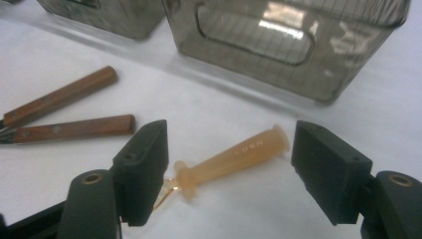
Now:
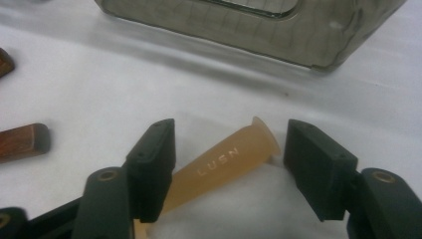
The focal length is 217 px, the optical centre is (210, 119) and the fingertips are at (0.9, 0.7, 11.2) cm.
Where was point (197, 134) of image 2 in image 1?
[233, 134]
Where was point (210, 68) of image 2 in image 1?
[246, 93]
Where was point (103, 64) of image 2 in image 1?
[174, 84]
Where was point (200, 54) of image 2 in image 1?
[240, 84]
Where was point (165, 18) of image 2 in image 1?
[220, 59]
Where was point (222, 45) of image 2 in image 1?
[255, 80]
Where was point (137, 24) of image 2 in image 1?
[200, 62]
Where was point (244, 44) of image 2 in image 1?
[270, 81]
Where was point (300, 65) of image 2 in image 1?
[307, 97]
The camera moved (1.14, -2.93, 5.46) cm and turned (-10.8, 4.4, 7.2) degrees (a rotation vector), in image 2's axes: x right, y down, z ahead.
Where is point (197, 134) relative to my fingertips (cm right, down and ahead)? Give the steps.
Match in image 1: (233, 134)
Lens distortion: small
Without the rotation = (233, 134) rotated by (10.8, -4.4, -7.2) degrees = (215, 91)
Shift in y = 91 − 134 = -43 px
Pixels from centre = 91 − 119 = -28 px
Depth = (focal length × move down − pixels from centre × move ahead) / shift = (217 × (-2.93) − (-28) × 5.46) / (-43) = (-635.81 − (-152.88)) / (-43) = -482.93 / (-43) = 11.2 cm
Right of the camera = (x − centre x) × depth / focal length = (197 − 210) × 11.2 / 217 = -0.7 cm
Down from the camera = (y − centre y) × depth / focal length = (134 − 119) × 11.2 / 217 = 0.8 cm
From the fingertips = (right, down, depth) − fingertips = (-0.7, 0.8, 11.2) − (0.9, 0.7, 11.2) = (-1.6, 0.1, 0.0) cm
Between the fingers? yes
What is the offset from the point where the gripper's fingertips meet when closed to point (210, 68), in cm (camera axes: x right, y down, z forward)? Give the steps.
Match in image 1: (246, 93)
Lens distortion: small
Without the rotation = (246, 93) rotated by (10.8, -4.4, -7.2) degrees = (224, 47)
Shift in y = 47 − 68 = -21 px
Pixels from centre = 47 − 119 = -72 px
Depth = (focal length × move down − pixels from centre × move ahead) / shift = (217 × (-2.93) − (-72) × 5.46) / (-21) = (-635.81 − (-393.12)) / (-21) = -242.69 / (-21) = 11.6 cm
Right of the camera = (x − centre x) × depth / focal length = (210 − 210) × 11.6 / 217 = 0.0 cm
Down from the camera = (y − centre y) × depth / focal length = (68 − 119) × 11.6 / 217 = -2.7 cm
From the fingertips = (right, down, depth) − fingertips = (0.0, -2.7, 11.6) − (0.9, 0.7, 11.2) = (-0.9, -3.4, 0.4) cm
Between the fingers? no
